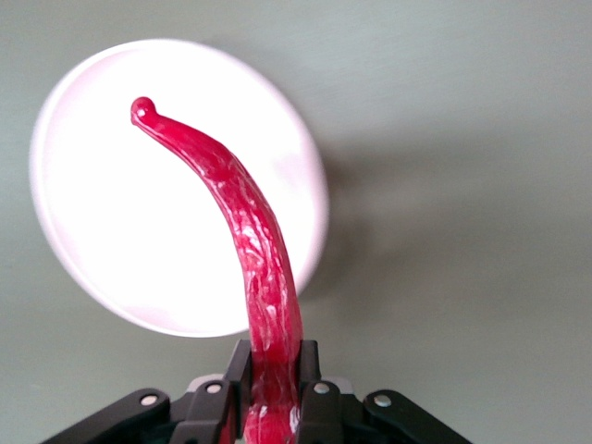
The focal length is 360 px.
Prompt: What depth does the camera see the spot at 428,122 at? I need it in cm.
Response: 21.9cm

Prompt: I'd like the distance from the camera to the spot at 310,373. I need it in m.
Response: 0.131m

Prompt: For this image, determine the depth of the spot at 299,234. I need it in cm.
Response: 23.4cm

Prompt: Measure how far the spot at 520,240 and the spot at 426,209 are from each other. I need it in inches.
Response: 2.5in

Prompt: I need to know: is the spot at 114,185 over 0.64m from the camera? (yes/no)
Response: no

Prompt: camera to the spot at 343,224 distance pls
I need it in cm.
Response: 24.7cm

